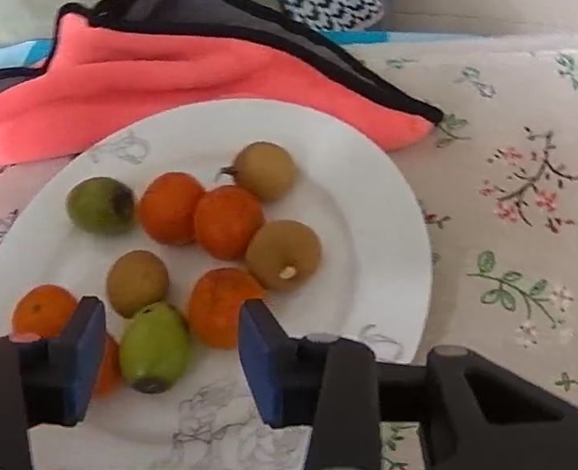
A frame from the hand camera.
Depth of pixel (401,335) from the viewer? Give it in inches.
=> 8 in
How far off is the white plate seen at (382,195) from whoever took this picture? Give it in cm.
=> 25 cm
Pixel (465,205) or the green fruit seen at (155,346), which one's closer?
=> the green fruit seen at (155,346)
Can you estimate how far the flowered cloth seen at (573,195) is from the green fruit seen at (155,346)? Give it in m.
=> 0.19 m
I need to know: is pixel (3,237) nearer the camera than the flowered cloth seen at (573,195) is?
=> nope
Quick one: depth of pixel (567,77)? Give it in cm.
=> 28 cm
